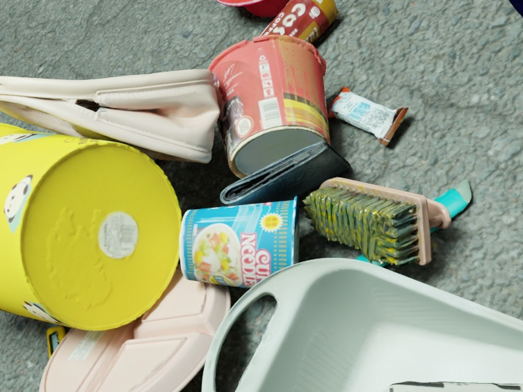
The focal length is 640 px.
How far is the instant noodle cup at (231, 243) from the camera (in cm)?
62.2
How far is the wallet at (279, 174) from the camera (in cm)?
65.7
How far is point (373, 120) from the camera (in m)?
0.676
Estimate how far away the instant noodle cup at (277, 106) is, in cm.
69.0
